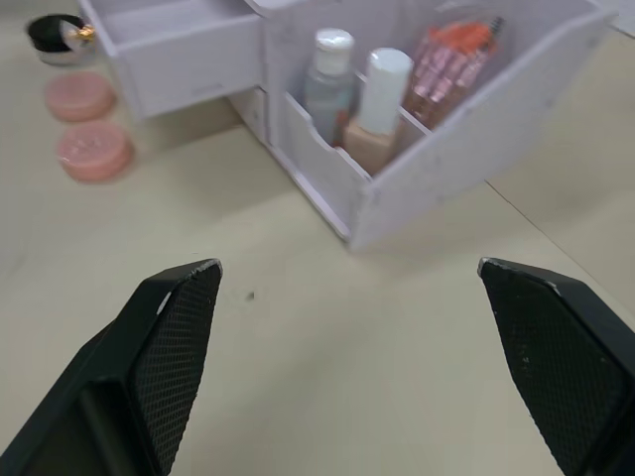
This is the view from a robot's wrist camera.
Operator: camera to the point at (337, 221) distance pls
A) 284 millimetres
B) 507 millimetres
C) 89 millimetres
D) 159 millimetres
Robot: A)
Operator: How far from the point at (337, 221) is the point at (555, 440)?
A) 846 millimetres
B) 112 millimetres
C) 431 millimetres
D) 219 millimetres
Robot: D)
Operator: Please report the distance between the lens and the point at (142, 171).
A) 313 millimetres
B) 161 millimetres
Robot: A)
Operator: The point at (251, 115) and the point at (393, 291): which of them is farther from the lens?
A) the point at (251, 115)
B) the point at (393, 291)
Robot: A)
